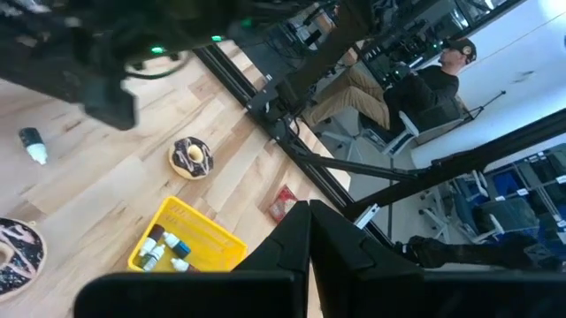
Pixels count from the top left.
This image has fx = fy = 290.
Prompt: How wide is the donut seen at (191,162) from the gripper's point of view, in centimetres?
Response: 7.6 cm wide.

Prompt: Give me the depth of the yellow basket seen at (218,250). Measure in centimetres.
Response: The yellow basket seen at (218,250) sits about 48.2 cm away.

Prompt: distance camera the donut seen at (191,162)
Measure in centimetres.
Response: It's 50.7 cm away.

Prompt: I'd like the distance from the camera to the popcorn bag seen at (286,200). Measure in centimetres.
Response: Maybe 66.5 cm.

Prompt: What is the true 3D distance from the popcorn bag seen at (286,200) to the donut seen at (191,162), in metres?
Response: It's about 0.247 m.

